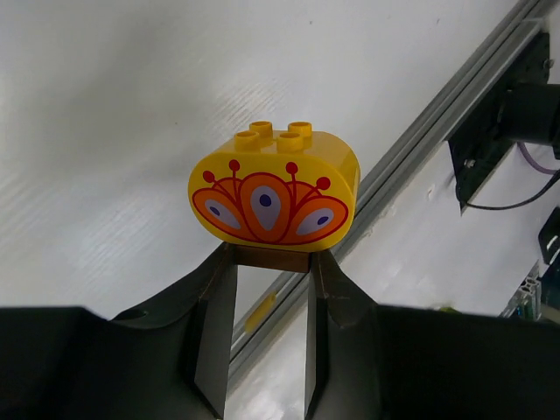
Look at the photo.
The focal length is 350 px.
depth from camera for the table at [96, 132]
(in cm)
17.7
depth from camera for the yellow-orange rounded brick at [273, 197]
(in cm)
11.6
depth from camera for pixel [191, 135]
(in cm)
20.6
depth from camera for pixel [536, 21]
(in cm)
38.9
